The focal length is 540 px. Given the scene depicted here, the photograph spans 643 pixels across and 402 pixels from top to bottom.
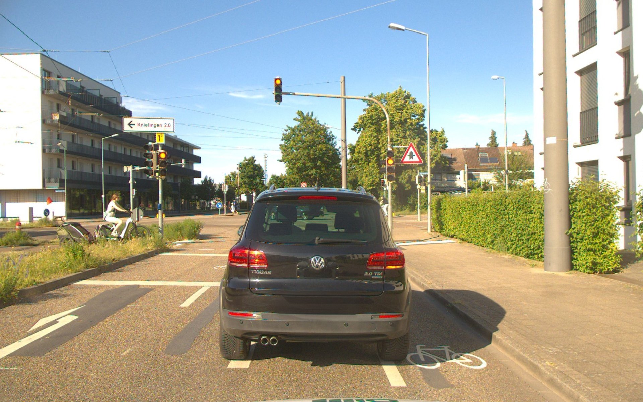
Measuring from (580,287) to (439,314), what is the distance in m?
2.73

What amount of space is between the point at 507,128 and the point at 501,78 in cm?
292

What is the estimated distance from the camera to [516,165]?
6165cm

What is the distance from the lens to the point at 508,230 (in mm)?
14449

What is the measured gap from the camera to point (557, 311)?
7.03 meters

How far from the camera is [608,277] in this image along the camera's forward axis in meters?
9.70

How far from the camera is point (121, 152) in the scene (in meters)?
76.0

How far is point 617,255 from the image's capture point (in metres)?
12.3

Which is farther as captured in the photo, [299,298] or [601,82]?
[601,82]

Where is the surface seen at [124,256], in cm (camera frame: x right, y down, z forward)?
(-497, 137, 1329)

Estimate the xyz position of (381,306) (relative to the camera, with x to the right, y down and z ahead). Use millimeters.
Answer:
(476, 891, 4671)

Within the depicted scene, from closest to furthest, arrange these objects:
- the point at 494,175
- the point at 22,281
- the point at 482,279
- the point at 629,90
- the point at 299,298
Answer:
1. the point at 299,298
2. the point at 22,281
3. the point at 482,279
4. the point at 629,90
5. the point at 494,175

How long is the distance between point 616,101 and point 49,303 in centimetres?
1501

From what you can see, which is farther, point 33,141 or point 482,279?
point 33,141

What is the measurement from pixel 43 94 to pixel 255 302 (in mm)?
59683

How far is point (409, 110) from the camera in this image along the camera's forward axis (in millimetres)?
49691

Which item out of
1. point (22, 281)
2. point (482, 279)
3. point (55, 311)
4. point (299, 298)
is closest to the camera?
point (299, 298)

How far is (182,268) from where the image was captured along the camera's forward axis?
12470 mm

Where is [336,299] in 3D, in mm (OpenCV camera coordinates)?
(81, 842, 4681)

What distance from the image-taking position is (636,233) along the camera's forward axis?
873 centimetres

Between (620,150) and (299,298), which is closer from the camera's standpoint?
(299,298)

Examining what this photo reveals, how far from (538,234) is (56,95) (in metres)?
55.4

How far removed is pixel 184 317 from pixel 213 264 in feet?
20.1
